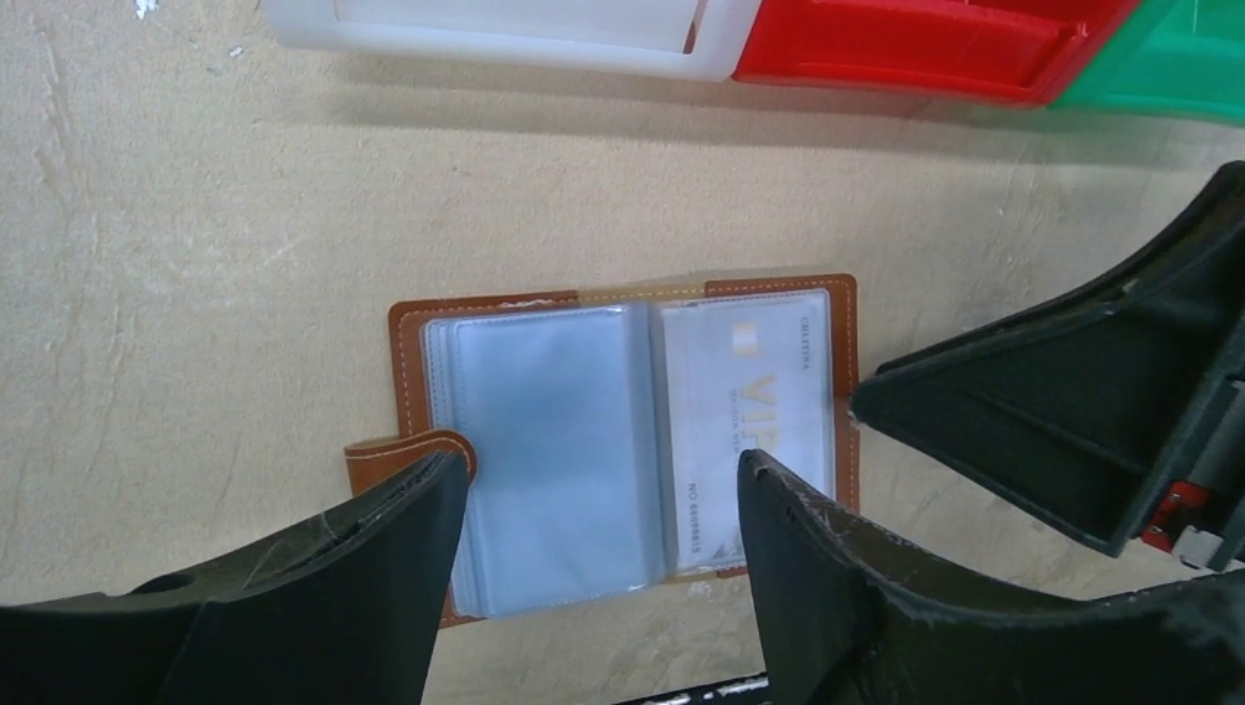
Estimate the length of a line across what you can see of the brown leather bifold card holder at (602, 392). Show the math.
True size ≈ 17.5 cm
Edges: (348, 469), (857, 432)
Size in pixels = √((857 − 348)² + (469 − 432)²) = 510 px
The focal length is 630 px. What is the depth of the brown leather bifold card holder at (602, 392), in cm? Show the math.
Distance = focal length × true size ÷ size in pixels = 630 × 17.5 ÷ 510 = 21.6 cm
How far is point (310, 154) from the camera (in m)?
0.178
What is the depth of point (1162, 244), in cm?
17.8
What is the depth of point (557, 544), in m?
0.201
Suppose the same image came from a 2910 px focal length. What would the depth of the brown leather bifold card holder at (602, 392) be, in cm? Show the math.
Distance = focal length × true size ÷ size in pixels = 2910 × 17.5 ÷ 510 = 99.9 cm
